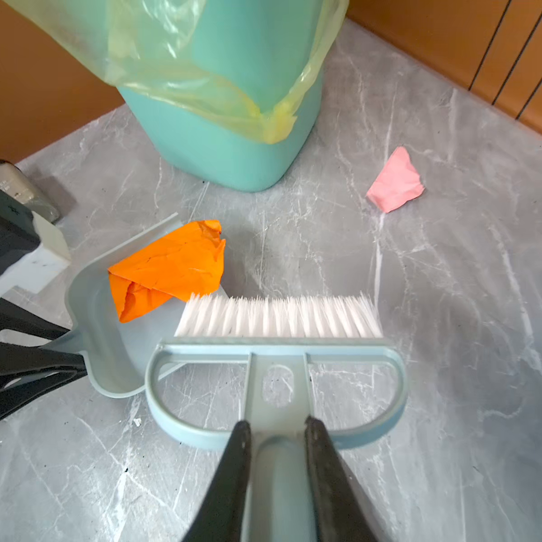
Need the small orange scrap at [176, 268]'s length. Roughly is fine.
Around 0.10 metres.
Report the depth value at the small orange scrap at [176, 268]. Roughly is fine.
Around 0.25 metres.
